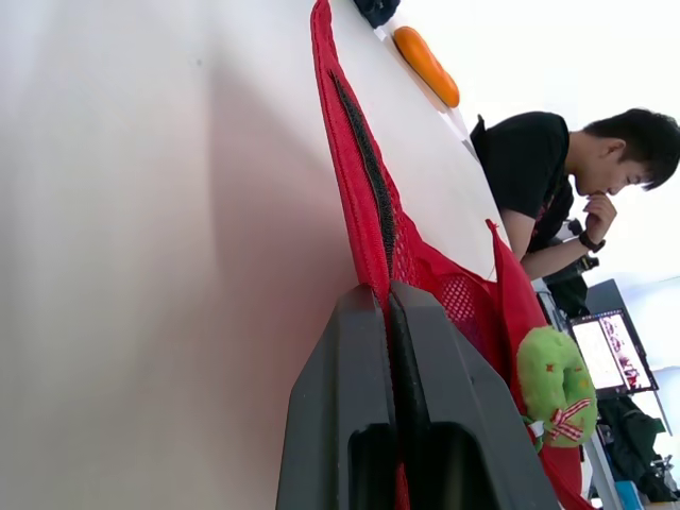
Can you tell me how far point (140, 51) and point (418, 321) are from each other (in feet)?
0.432

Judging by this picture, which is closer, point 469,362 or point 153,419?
point 469,362

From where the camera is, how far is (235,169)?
158 mm

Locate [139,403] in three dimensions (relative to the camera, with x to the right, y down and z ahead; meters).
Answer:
(-0.048, 0.034, 0.098)

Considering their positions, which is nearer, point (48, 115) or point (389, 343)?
point (389, 343)

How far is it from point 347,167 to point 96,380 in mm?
77

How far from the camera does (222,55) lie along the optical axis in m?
0.177

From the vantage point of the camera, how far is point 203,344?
11.9cm

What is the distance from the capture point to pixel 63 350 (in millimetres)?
89

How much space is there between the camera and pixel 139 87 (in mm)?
132

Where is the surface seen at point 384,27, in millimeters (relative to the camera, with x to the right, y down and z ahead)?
(54, -304, 543)

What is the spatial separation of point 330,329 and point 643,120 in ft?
3.737

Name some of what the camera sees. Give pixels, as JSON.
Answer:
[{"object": "person", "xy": [542, 180]}]

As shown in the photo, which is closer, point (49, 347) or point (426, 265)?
point (49, 347)

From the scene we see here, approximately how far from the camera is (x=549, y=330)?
0.750ft

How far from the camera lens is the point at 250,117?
178 millimetres

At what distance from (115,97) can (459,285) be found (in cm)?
19.9

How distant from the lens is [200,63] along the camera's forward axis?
16.2 centimetres
